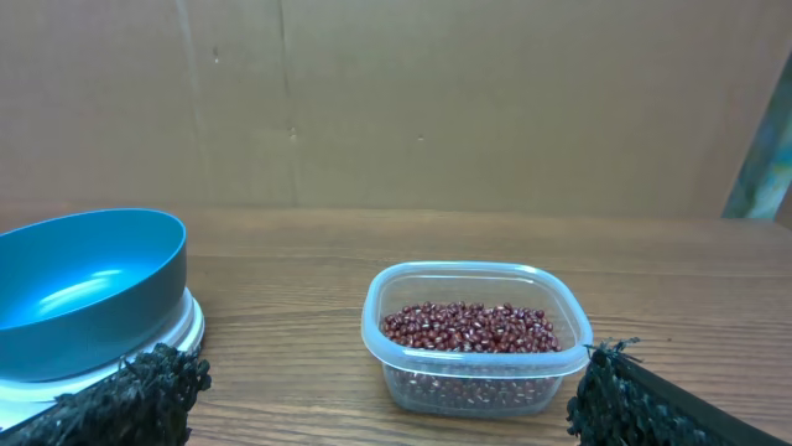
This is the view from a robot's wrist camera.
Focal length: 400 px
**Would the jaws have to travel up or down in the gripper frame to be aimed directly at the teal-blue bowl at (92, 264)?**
down

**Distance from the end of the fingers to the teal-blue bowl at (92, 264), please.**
394 mm

